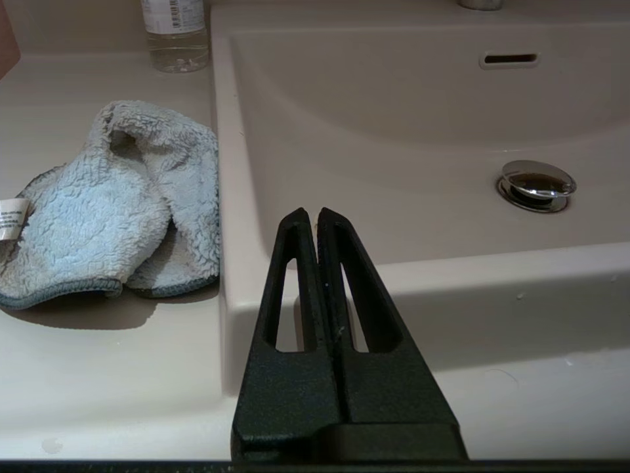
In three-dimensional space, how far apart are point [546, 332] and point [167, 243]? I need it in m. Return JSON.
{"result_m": 0.178}

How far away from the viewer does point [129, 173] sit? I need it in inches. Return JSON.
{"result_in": 7.9}

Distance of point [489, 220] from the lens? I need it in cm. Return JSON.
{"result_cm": 37.8}

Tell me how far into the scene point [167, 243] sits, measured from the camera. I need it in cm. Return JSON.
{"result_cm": 20.8}

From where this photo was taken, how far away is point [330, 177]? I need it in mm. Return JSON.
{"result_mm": 382}

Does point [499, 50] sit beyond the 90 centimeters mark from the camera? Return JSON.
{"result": false}

